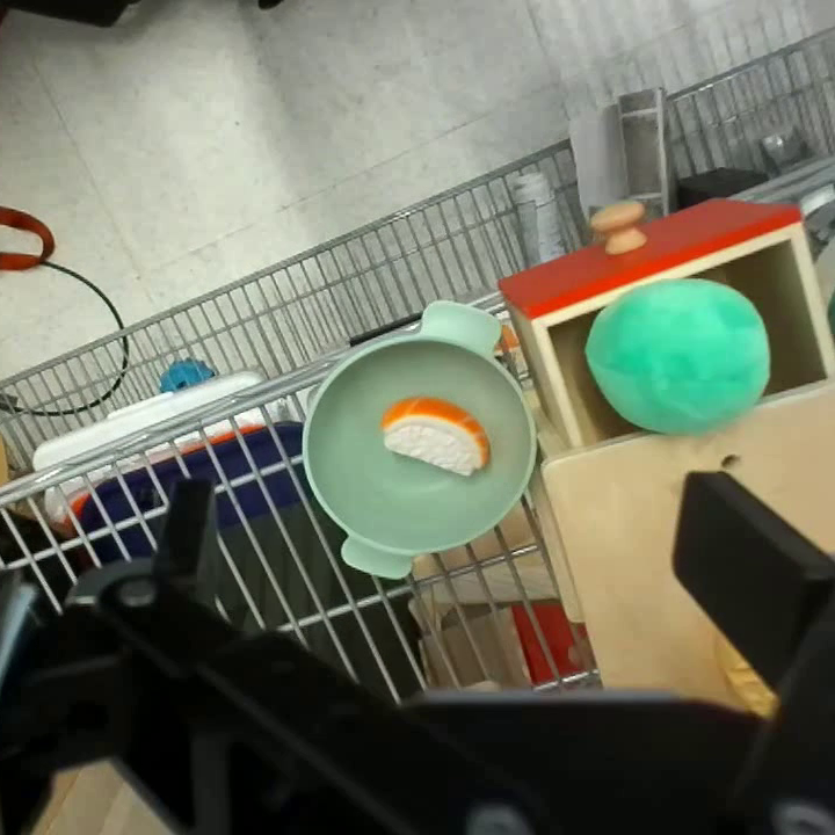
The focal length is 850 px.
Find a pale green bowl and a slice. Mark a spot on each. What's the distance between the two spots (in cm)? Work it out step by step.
Pale green bowl: at (409, 508), depth ~ 48.3 cm
Slice: at (430, 430), depth ~ 45.1 cm
Difference across the image ~ 4.5 cm
Depth difference = 48.3 - 45.1 = 3.2 cm
Total distance = sqrt(difference across the image**2 + depth difference**2) = sqrt(4.5**2 + 3.2**2) = 5.5 cm
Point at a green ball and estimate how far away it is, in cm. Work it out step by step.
Position in the image: (677, 338)
Edge pixels: (677, 281), (677, 433)
Apparent size = 433 - 281 = 152 px
Real size ~ 6.0 cm
Depth = focal length * real size / apparent size = 850 * 6.0 / 152 = 33.6 cm
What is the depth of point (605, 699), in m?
0.098
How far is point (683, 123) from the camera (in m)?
1.004
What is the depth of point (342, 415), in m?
0.455
